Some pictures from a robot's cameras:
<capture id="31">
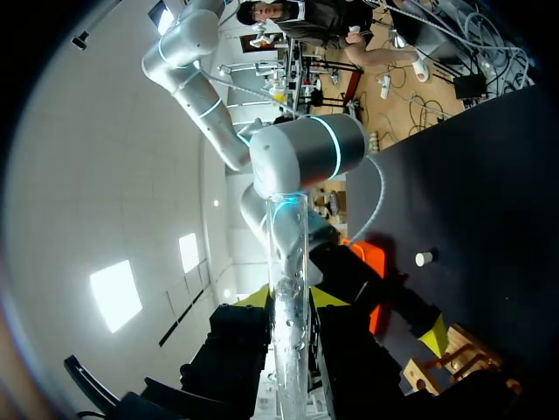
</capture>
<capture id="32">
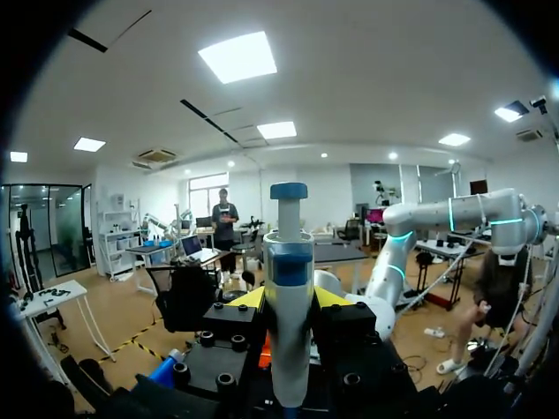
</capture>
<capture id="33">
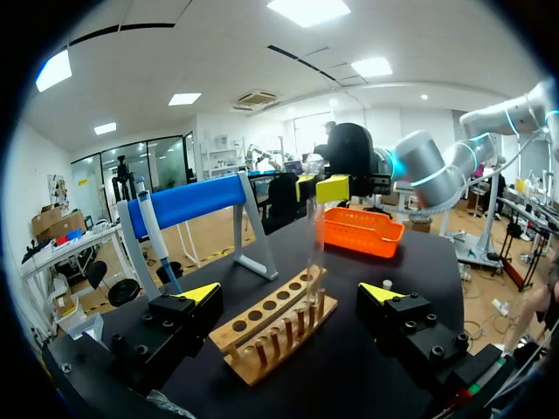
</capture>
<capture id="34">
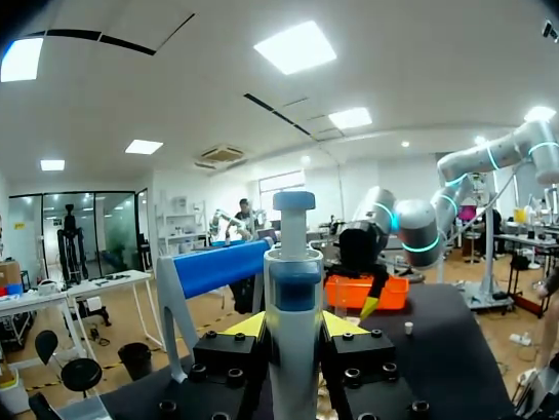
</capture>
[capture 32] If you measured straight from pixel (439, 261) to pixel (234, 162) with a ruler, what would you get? 217.3 inches
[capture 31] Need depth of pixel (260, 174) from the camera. 9.0 inches
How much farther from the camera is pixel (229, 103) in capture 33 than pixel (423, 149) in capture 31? 133.8 inches
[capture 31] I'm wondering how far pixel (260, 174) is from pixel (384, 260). 13.8 inches
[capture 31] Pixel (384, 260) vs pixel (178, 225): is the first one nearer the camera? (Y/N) Y
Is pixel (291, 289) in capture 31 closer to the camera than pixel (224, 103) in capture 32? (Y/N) Y
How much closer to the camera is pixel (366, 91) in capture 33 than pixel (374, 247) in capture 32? 53.1 inches
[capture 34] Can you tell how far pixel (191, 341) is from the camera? 10.3 inches
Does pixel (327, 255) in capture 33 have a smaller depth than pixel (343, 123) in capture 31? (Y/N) N
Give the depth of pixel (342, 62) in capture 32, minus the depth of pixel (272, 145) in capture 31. 44.5 inches
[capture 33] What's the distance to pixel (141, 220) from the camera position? 9.8 inches
